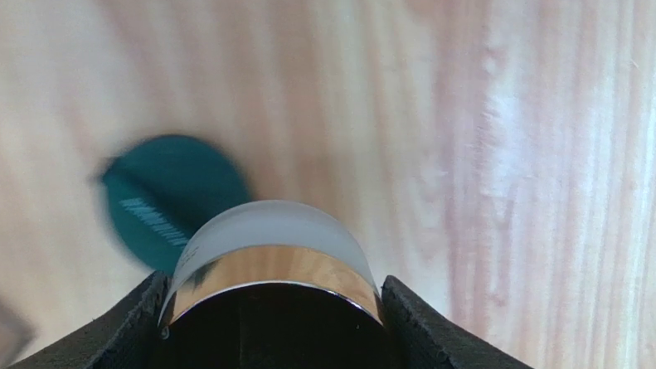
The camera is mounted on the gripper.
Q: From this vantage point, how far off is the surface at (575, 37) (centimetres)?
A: Roughly 15.1 cm.
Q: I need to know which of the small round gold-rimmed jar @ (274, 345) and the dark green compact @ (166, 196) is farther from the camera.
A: The dark green compact.
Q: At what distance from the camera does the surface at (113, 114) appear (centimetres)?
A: Roughly 16.6 cm.
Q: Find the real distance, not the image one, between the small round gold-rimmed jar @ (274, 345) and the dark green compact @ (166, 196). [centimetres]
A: Roughly 8.4 cm.
